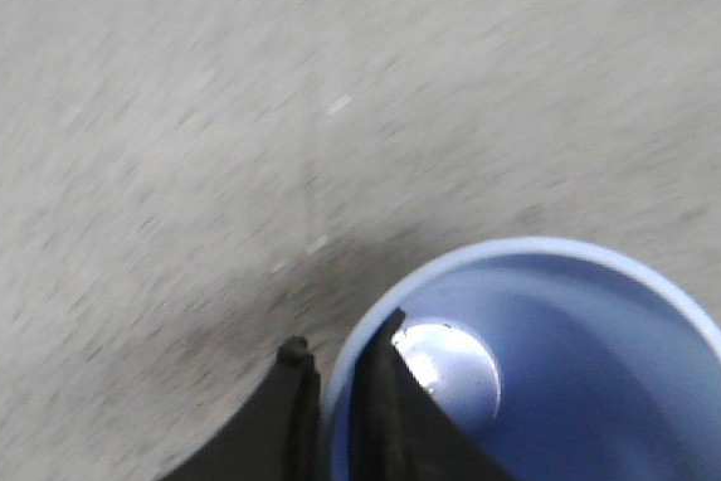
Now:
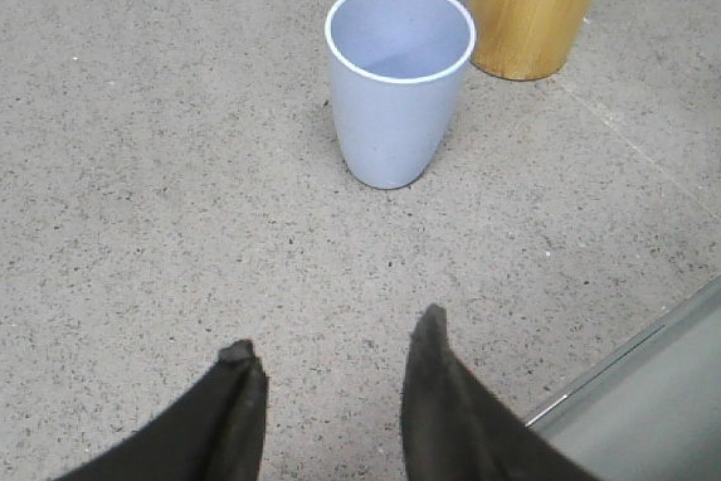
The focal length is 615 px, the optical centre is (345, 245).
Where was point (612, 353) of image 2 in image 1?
out of view
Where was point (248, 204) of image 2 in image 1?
hidden
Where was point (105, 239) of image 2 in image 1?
hidden
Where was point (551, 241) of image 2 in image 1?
out of view
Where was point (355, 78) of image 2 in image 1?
out of view
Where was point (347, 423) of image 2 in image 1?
out of view
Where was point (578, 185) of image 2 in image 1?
out of view
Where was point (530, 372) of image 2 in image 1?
out of view
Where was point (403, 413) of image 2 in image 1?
on the gripper
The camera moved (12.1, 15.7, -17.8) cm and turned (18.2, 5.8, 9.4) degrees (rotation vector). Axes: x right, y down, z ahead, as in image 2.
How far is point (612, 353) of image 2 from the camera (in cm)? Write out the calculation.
Same point in image 1: out of view, so can't triangulate
Depth by eye: about 34.3 cm
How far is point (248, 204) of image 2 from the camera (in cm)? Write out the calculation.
Same point in image 1: hidden, so can't triangulate
Depth by eye: about 39.1 cm
